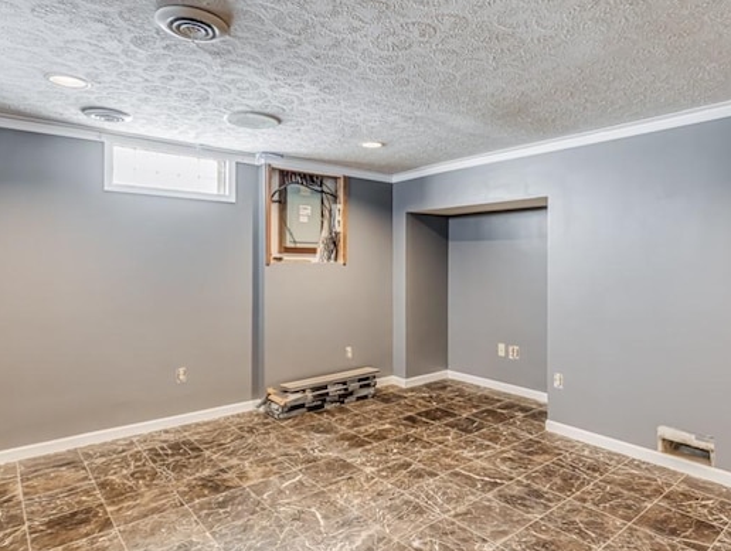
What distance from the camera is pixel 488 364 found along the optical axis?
17.4ft

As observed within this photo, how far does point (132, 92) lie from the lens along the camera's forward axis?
285 centimetres

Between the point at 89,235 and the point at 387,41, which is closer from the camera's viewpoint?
the point at 387,41

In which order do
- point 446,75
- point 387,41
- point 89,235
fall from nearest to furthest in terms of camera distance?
1. point 387,41
2. point 446,75
3. point 89,235

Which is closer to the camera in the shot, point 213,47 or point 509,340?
point 213,47

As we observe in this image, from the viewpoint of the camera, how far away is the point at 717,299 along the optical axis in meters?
2.89

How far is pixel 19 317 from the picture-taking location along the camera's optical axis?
3.50 metres

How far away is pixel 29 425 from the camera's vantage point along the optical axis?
11.7 feet

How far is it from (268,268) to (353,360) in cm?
144

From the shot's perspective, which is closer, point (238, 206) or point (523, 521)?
point (523, 521)

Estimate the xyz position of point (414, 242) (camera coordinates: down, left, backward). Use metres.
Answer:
(-0.39, -0.59, -5.39)

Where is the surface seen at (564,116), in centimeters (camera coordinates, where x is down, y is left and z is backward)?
(-114, -143, -313)

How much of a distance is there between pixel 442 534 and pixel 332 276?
2.96 meters

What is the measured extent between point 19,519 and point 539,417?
3827 millimetres

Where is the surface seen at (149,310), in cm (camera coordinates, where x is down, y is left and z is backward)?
(29, 182, -403)

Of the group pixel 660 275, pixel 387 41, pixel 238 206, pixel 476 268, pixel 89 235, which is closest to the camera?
pixel 387 41

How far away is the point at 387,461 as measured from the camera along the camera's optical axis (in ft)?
11.1

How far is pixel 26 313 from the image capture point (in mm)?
3522

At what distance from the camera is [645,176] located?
10.6 ft

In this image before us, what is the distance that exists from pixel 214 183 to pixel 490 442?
337 centimetres

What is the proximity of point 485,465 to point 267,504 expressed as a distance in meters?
1.50

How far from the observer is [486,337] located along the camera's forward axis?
5.28 meters

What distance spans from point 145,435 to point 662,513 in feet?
12.3
